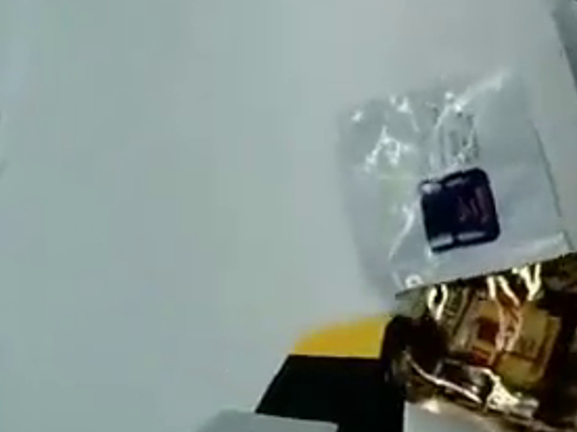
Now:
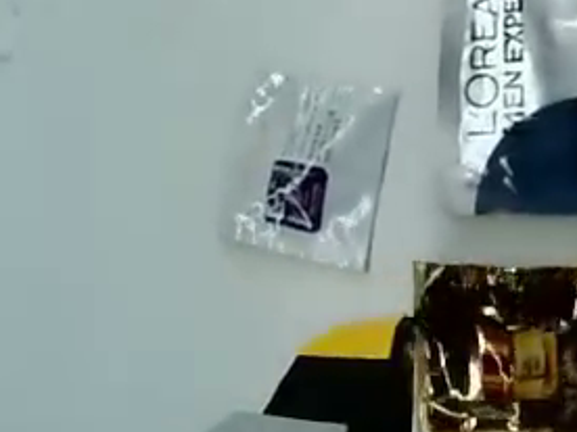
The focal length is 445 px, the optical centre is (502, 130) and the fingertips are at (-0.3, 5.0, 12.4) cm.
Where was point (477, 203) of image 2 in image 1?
out of view
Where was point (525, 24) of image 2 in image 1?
out of view
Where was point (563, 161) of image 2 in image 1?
out of view
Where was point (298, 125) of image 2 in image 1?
[430, 140]
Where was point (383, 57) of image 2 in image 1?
[484, 55]
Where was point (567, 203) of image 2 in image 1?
out of view
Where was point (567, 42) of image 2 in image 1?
out of view
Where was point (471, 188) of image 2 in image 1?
out of view
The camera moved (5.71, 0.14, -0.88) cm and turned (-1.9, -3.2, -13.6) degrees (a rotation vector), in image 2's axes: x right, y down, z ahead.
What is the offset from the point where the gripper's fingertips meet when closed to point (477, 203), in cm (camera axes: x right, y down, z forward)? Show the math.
Match in image 1: out of view, so can't triangulate
Depth by eye ≈ 13.9 cm
Right of the camera = (x - centre x) * depth / focal length = (477 - 502) * 13.9 / 445 = -0.8 cm
Down from the camera = (y - centre y) * depth / focal length = (203 - 130) * 13.9 / 445 = 2.3 cm
Offset = (right, down, depth) - fingertips = (-0.8, 2.3, 13.9) - (-0.3, 5.0, 12.4) = (-0.5, -2.7, 1.5) cm
Would closing now pinch that exact spot? no
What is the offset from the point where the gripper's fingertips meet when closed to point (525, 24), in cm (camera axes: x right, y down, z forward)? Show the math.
Match in image 1: out of view, so can't triangulate
Depth by eye ≈ 15.7 cm
Right of the camera = (x - centre x) * depth / focal length = (525 - 502) * 15.7 / 445 = 0.8 cm
Down from the camera = (y - centre y) * depth / focal length = (24 - 130) * 15.7 / 445 = -3.7 cm
Offset = (right, down, depth) - fingertips = (0.8, -3.7, 15.7) - (-0.3, 5.0, 12.4) = (1.1, -8.7, 3.3) cm
Would closing now pinch that exact spot? no
